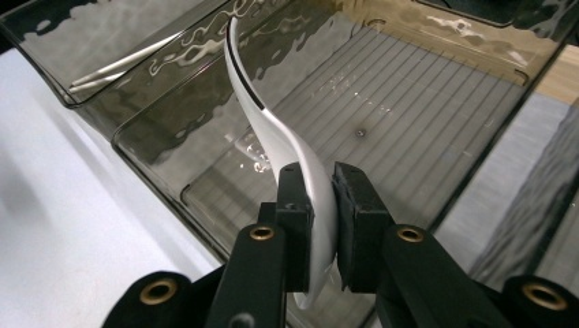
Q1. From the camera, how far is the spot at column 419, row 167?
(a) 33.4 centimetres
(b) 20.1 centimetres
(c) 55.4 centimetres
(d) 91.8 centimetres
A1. b

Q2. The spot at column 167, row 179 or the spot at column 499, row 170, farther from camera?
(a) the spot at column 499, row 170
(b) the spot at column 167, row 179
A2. b

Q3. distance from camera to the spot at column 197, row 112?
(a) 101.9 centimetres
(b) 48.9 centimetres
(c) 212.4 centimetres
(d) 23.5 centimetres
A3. d

